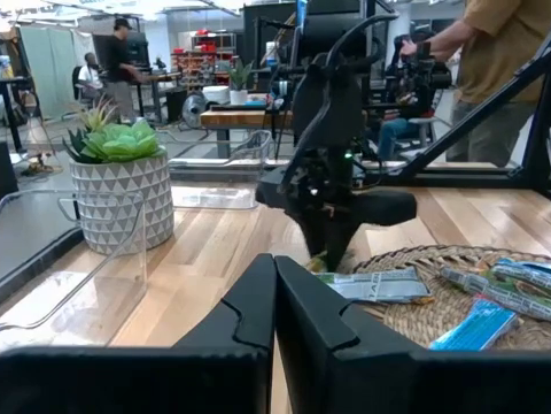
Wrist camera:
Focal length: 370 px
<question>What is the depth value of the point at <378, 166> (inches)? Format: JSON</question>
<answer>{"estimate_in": 31.5}</answer>
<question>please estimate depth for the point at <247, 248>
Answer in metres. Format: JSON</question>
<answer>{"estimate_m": 0.511}</answer>
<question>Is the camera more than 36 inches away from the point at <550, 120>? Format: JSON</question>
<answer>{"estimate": false}</answer>
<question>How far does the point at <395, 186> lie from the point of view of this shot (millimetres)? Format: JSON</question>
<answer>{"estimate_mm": 749}</answer>
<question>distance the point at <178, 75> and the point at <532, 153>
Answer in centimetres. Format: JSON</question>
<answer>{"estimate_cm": 487.7}</answer>
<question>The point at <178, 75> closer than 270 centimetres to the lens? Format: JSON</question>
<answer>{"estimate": false}</answer>
